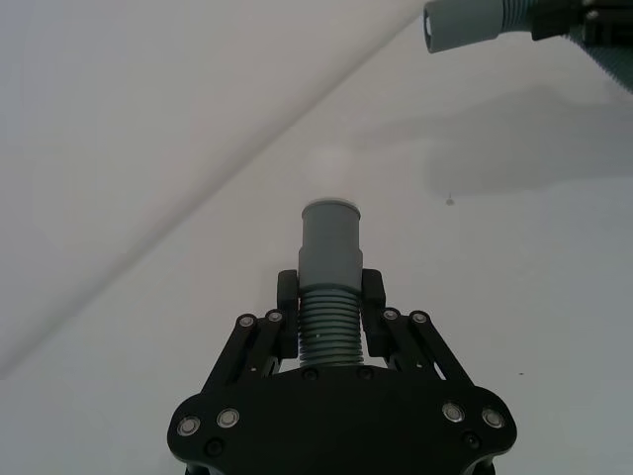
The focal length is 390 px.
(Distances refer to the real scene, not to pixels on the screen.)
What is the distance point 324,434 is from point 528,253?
204 mm

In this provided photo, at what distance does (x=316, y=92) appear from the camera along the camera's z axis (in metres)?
0.414

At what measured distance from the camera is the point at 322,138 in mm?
366

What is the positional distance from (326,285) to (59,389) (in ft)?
0.717

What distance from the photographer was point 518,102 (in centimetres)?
34.2

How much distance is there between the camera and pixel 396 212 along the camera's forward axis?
0.949 feet

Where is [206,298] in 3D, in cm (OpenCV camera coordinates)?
(-7.9, 4.3, 28.0)

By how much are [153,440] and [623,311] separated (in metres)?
0.275

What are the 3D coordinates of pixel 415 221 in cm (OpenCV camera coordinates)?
(7.2, -1.3, 28.0)

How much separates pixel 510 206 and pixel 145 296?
10.80 inches

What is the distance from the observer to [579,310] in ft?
0.714

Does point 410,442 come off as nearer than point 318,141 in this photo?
Yes

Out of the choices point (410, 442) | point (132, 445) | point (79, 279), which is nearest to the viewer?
point (410, 442)

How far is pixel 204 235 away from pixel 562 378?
261 millimetres

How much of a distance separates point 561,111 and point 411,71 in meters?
0.150

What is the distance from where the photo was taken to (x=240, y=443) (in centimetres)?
9.5

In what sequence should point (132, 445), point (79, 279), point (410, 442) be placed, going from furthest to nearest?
1. point (79, 279)
2. point (132, 445)
3. point (410, 442)

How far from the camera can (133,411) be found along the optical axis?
238 millimetres

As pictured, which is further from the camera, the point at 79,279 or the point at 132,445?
the point at 79,279

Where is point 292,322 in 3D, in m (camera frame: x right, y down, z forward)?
(-0.009, 0.033, 0.153)

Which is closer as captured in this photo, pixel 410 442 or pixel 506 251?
pixel 410 442

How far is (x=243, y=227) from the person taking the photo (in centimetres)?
31.5

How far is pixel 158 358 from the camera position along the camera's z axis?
0.258 metres
